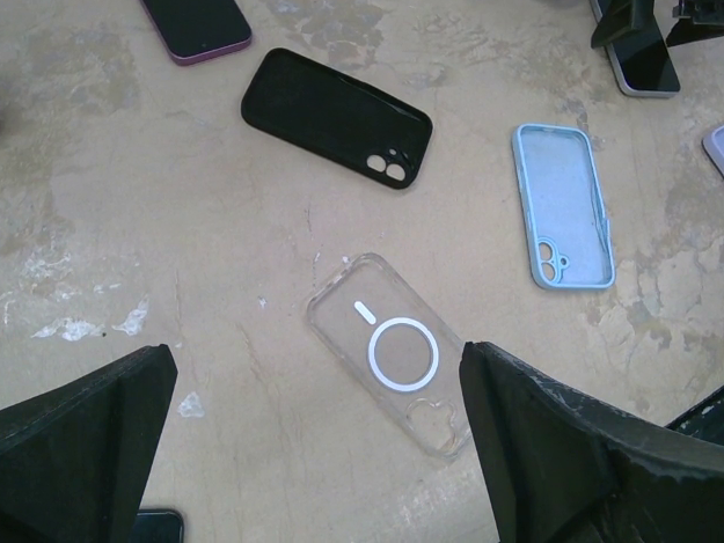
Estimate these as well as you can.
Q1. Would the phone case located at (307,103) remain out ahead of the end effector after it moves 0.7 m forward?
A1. Nope.

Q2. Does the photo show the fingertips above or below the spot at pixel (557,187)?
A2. In the photo, the fingertips are below the spot at pixel (557,187).

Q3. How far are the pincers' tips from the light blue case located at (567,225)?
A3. Looks like 35.4 cm.

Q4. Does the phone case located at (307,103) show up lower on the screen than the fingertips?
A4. Nope.

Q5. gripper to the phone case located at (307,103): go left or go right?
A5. Confirmed: left.

